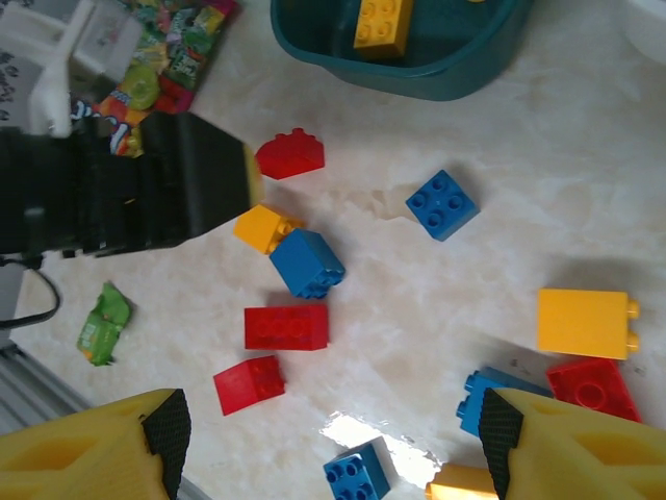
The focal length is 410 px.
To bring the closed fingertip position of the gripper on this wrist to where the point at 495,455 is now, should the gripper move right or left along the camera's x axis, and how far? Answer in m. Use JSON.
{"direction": "right", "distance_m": 0.034}

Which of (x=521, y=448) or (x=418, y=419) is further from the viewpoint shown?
(x=418, y=419)

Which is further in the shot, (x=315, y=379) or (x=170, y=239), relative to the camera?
(x=315, y=379)

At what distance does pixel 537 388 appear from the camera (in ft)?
0.76

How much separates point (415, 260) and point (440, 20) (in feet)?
0.55

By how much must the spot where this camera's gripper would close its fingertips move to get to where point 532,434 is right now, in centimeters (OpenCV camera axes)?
(3.4, -0.3, -2.2)

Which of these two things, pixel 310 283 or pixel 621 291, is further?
pixel 310 283

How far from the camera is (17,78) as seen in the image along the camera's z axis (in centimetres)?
54.9

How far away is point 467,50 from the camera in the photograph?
20.3 cm

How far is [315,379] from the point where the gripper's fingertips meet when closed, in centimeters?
22.2

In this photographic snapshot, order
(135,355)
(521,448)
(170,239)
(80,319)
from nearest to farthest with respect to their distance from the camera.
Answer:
(521,448)
(170,239)
(135,355)
(80,319)

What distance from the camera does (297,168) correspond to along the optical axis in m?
0.32

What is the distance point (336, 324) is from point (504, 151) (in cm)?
16.3

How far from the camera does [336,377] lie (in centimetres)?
29.8

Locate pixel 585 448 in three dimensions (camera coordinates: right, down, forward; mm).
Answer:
(42, 33, 68)

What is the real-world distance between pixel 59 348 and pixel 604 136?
58.0 centimetres

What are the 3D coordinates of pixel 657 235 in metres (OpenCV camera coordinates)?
(0.169, -0.010, 0.211)

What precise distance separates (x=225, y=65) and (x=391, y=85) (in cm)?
20.7

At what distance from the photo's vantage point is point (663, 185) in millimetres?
212

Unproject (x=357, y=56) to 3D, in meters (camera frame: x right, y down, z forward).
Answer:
(0.018, -0.150, 0.309)

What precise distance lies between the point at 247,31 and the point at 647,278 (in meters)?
0.37

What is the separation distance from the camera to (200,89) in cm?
40.5

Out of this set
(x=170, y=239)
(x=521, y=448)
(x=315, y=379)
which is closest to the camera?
(x=521, y=448)

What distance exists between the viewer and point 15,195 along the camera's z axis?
168 millimetres

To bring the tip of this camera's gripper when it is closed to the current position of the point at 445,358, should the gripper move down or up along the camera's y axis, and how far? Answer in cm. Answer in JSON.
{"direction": "down", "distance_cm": 3.1}

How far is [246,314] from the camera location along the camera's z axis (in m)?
0.32

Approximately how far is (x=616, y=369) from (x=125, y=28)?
11.89 inches
